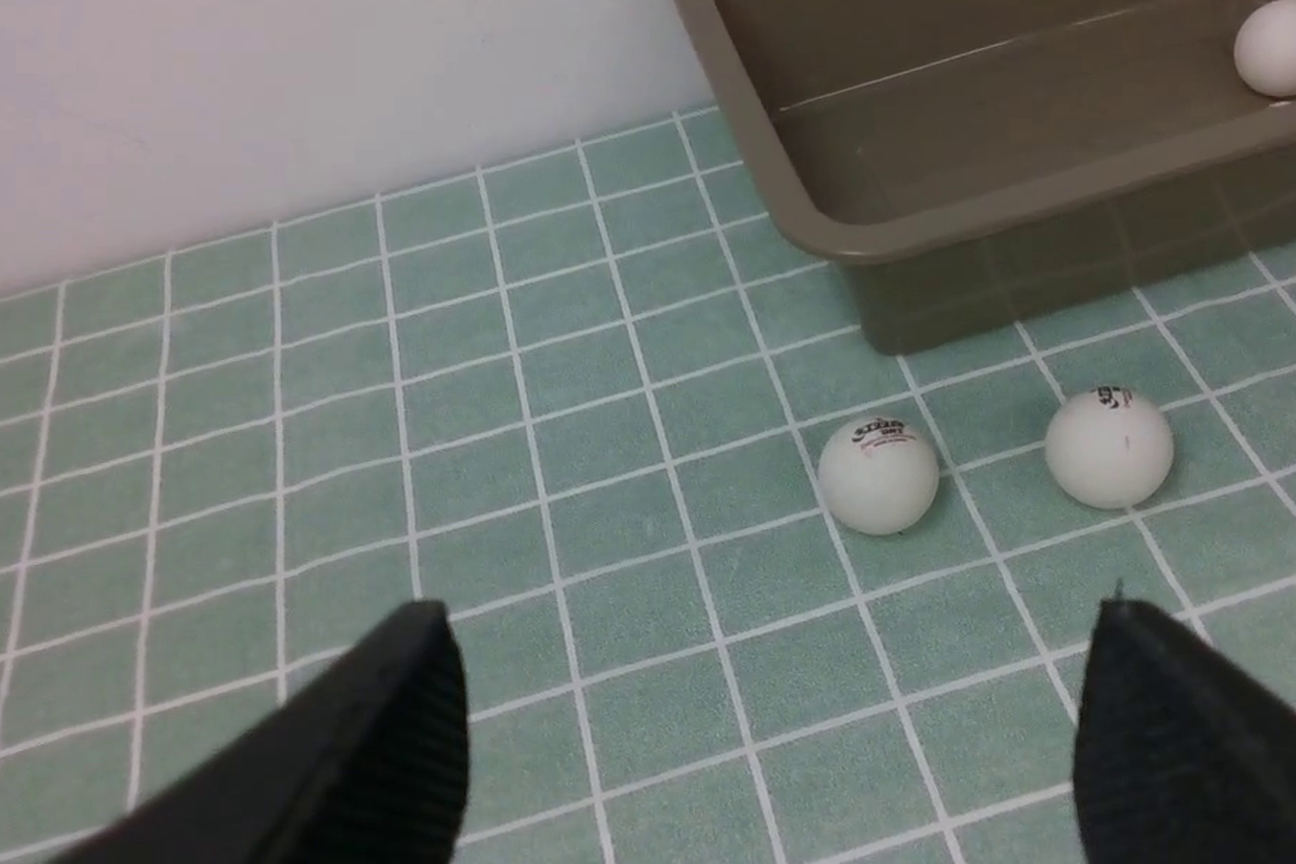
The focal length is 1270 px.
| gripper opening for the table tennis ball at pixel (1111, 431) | 0.039 meters |
